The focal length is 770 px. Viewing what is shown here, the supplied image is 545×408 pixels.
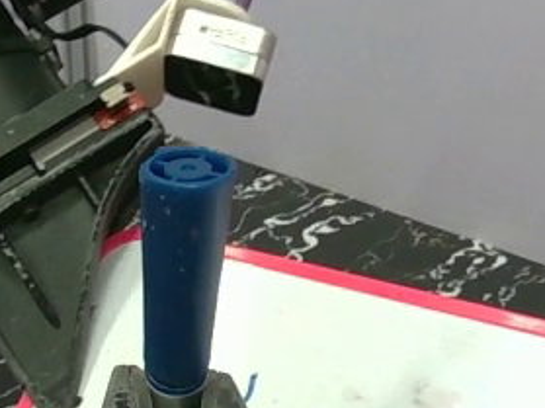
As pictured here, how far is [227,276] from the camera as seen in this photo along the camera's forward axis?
0.296 meters

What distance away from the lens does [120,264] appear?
310 mm

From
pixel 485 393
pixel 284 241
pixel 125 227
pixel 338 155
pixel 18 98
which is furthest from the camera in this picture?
pixel 338 155

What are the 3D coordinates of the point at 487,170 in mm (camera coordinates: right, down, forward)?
(189, -27, 712)

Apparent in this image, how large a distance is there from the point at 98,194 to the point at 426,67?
1.572 feet

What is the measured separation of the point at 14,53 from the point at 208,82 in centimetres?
7.9

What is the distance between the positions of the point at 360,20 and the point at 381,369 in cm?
52.5

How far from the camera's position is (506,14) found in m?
0.661

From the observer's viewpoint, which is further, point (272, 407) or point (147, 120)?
point (147, 120)

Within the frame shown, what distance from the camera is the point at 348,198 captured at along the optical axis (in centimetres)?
80.2

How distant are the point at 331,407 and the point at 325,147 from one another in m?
0.562

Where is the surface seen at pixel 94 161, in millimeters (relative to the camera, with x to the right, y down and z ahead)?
(-69, -16, 295)

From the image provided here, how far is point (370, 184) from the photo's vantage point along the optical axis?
0.790 meters

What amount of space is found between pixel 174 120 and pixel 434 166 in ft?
1.087

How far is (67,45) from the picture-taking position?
0.934 m

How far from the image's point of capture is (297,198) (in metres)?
0.795

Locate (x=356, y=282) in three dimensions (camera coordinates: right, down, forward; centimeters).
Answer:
(3.0, 2.9, 28.6)

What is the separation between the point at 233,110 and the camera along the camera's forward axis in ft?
1.076

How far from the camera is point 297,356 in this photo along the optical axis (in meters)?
0.274

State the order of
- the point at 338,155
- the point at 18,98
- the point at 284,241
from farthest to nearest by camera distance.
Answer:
the point at 338,155 → the point at 284,241 → the point at 18,98

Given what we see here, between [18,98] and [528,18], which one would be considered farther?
[528,18]

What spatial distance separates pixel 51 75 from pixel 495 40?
0.455m

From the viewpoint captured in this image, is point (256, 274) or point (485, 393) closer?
point (485, 393)
